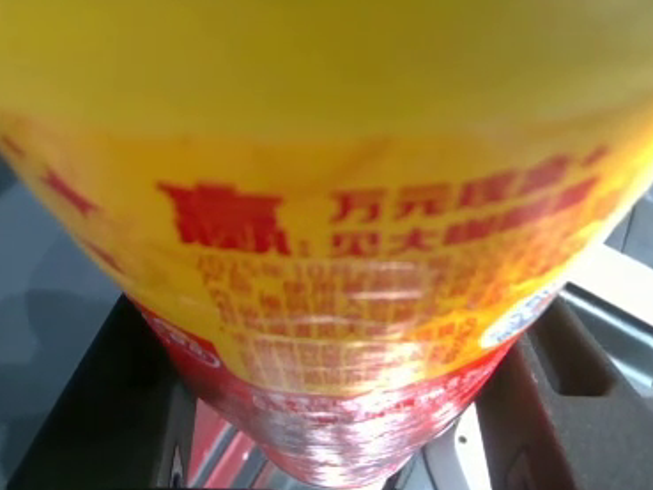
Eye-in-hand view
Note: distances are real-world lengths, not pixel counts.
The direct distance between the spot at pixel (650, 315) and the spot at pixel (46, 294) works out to 43.0 cm.
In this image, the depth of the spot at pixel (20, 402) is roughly 23.3 cm.
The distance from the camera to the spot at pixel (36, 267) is 26.9 cm.
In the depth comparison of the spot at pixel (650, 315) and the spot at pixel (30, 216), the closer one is the spot at pixel (30, 216).
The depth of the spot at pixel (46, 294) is 26.3 cm.
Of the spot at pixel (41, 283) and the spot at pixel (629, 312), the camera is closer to the spot at pixel (41, 283).
